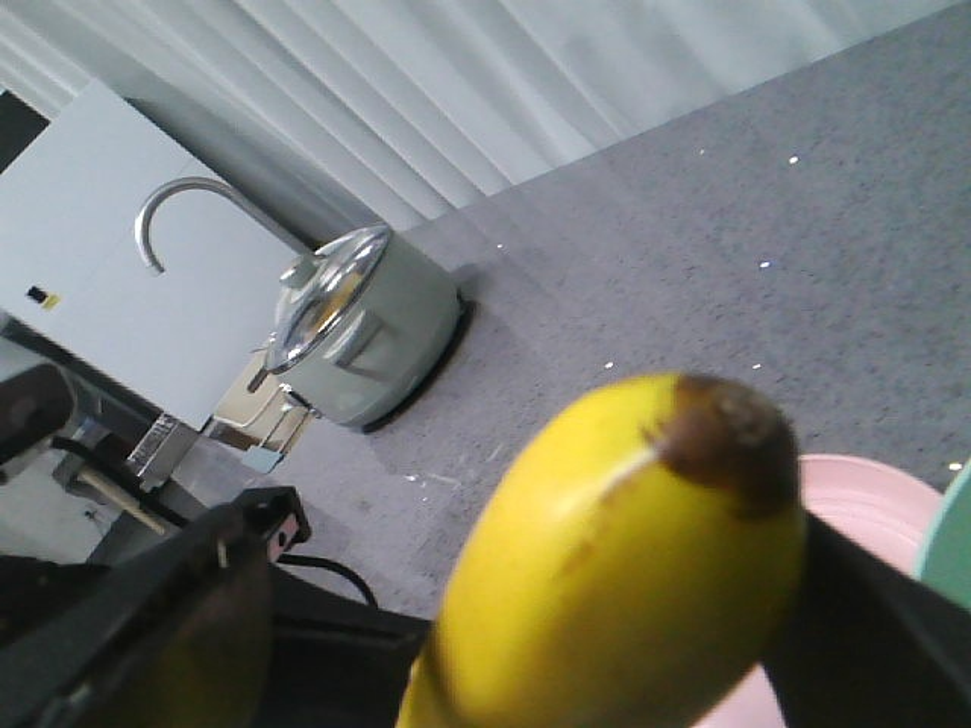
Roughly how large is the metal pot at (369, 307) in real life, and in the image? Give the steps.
True size ~ 22.6 cm
Opposite edges: (298, 395), (415, 248)
Apparent size = sqrt((415 - 298)**2 + (395 - 248)**2) = 188 px
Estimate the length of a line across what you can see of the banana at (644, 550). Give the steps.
True size ~ 4.2 cm
Opposite edges: (463, 550), (803, 550)
Apparent size = 803 - 463 = 340 px
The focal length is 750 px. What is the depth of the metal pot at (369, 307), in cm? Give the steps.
Distance from the camera = focal length * true size / apparent size = 750 * 22.6 / 188 = 90.2 cm
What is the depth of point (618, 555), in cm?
7.8
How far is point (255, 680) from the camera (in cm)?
11.8
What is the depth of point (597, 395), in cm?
8.9
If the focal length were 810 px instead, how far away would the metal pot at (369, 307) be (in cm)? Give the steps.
Distance from the camera = focal length * true size / apparent size = 810 * 22.6 / 188 = 97.4 cm
